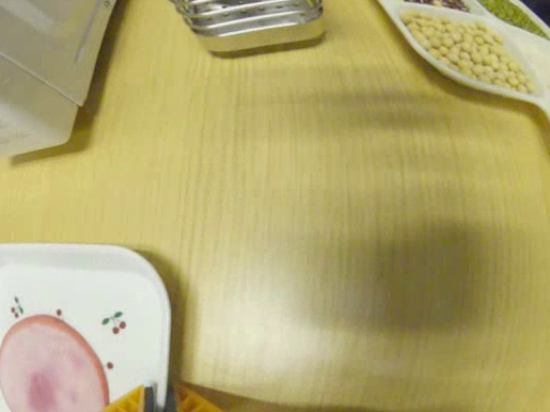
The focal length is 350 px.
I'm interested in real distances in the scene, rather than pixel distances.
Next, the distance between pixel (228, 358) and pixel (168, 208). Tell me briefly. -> Around 8.3cm, point to point.
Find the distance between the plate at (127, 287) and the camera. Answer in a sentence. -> It's roughly 13.9cm from the lens.
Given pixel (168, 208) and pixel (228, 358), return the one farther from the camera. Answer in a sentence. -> I think pixel (168, 208).
